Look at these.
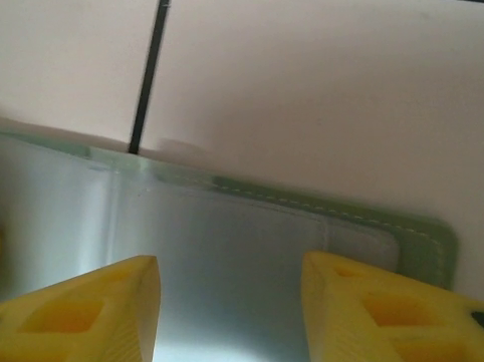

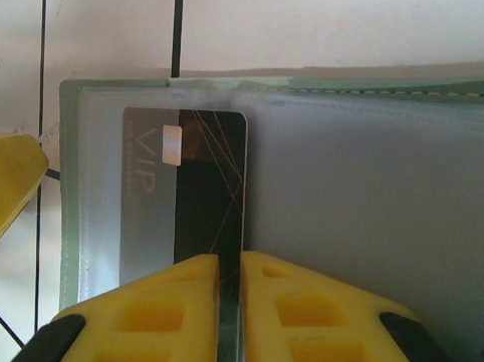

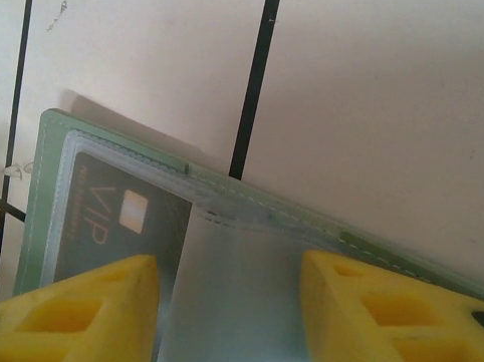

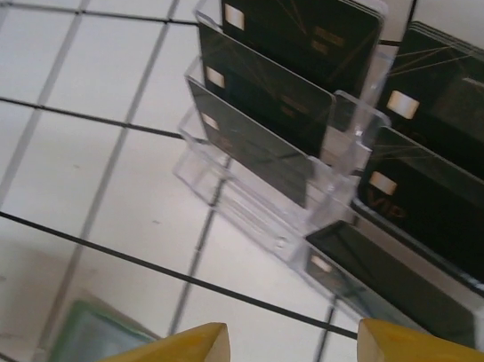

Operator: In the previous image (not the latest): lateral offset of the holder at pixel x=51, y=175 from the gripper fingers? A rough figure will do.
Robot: Measured sideways from the fingers, the position of the holder at pixel x=51, y=175 is 6cm left.
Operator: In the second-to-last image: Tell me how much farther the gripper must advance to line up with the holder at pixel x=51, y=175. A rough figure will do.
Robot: Looking down the gripper's axis, the fingertips are behind the holder at pixel x=51, y=175 by 4cm.
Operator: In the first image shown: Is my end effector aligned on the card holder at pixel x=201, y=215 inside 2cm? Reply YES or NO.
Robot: YES
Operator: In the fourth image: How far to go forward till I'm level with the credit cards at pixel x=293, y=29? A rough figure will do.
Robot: Ignoring sideways offset, the credit cards at pixel x=293, y=29 are ahead of the fingertips along the gripper's axis by 10cm.
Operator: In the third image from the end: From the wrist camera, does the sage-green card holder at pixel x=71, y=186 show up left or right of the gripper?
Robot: Aligning the TCP with the sage-green card holder at pixel x=71, y=186 requires a shift to the left.
